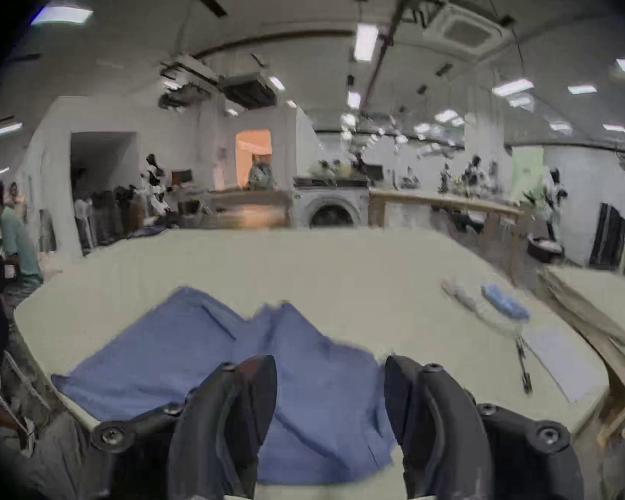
depth of the spot at pixel 316,426 (mm): 211
the spot at pixel 199,118 camera depth (mm): 5206
nearest pick (the spot at pixel 195,249, the spot at pixel 207,299): spot at pixel 207,299
